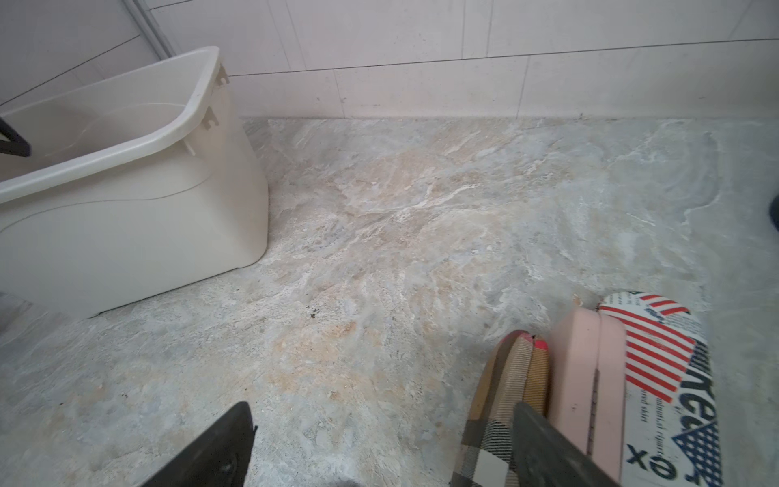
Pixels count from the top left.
gap fingertips the bin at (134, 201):
27.1 centimetres
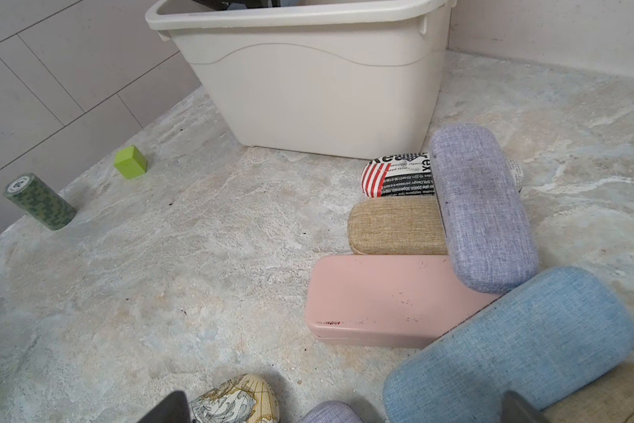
gap fingertips the pink case at (380, 300):
18.0 centimetres
